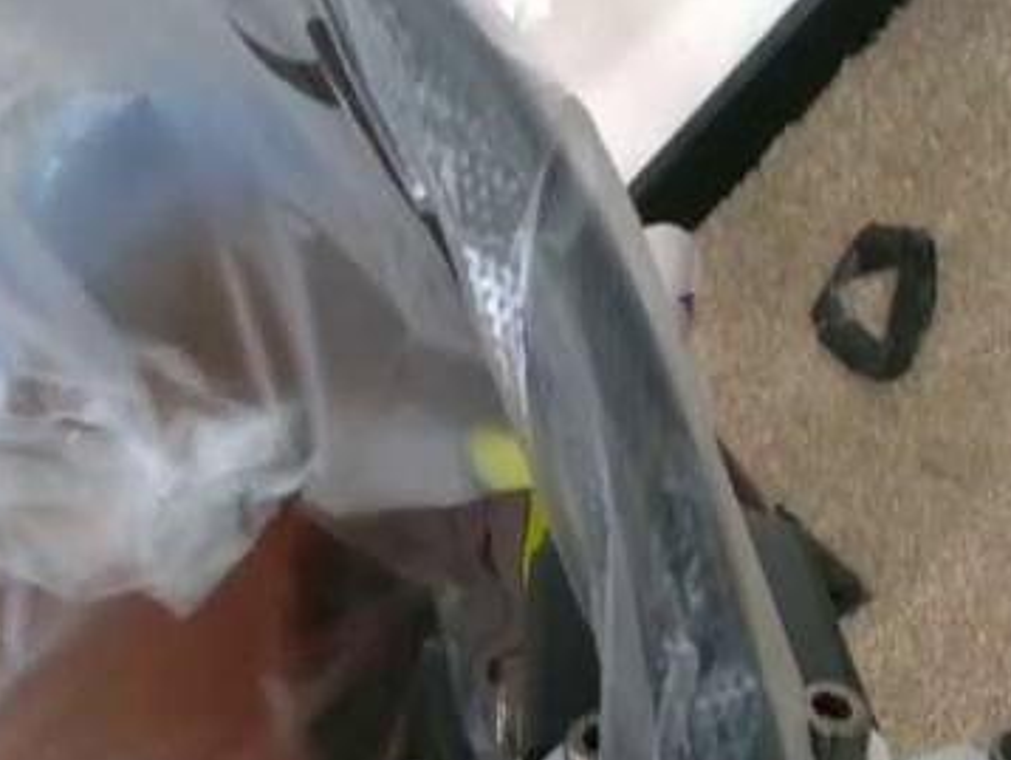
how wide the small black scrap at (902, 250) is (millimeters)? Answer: 52 millimetres, roughly.
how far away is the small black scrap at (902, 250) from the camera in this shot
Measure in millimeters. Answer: Around 471 millimetres.
